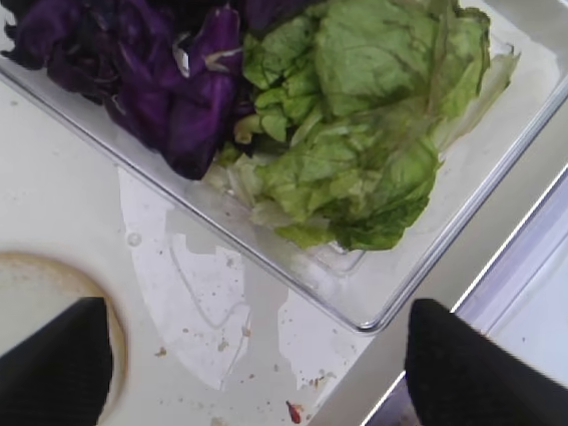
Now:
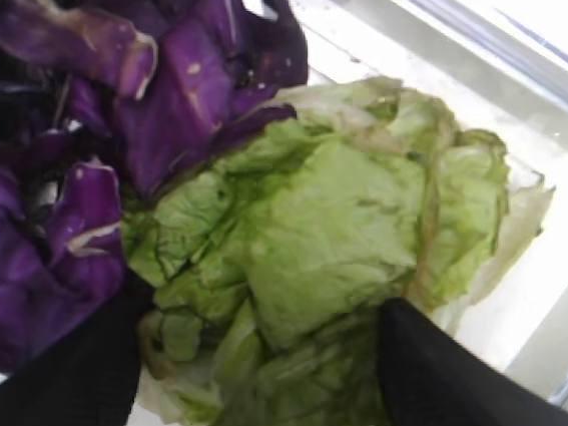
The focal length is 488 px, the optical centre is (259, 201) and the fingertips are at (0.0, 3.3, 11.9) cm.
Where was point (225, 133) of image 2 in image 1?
out of view
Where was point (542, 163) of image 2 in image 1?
[513, 41]
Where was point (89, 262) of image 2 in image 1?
[213, 78]
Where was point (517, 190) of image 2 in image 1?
[496, 56]
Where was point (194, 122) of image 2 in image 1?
out of view
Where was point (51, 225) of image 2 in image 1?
[191, 50]
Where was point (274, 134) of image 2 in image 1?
out of view
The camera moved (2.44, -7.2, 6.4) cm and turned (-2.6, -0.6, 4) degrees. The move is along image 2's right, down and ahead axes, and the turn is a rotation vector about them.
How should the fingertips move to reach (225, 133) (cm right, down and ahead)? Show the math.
Same point in image 1: out of view, so can't triangulate
Depth by eye ≈ 11.7 cm
Right of the camera = (x - centre x) · depth / focal length = (225 - 259) · 11.7 / 488 = -0.8 cm
Down from the camera = (y - centre y) · depth / focal length = (133 - 201) · 11.7 / 488 = -1.6 cm
From the fingertips = (right, down, depth) - fingertips = (-0.8, -1.6, 11.7) - (0.0, 3.3, 11.9) = (-0.8, -4.9, -0.2) cm
Between the fingers? no
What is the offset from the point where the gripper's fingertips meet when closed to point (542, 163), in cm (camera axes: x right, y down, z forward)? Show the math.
Same point in image 1: (513, 41)
Lens distortion: small
Corrected for the turn = (513, 41) rotated by (2.6, 0.6, -4) degrees = (511, -3)
Shift in y = -3 - 163 = -166 px
Pixels from centre = -3 - 201 = -204 px
Depth = (focal length · move down - pixels from centre · move ahead) / shift = (488 · (-7.2) - (-204) · 6.4) / (-166) = (-3513.6 - (-1305.6)) / (-166) = -2208 / (-166) = 13.3 cm
Right of the camera = (x - centre x) · depth / focal length = (542 - 259) · 13.3 / 488 = 7.7 cm
Down from the camera = (y - centre y) · depth / focal length = (163 - 201) · 13.3 / 488 = -1.0 cm
From the fingertips = (right, down, depth) - fingertips = (7.7, -1.0, 13.3) - (0.0, 3.3, 11.9) = (7.7, -4.3, 1.4) cm
Between the fingers? no
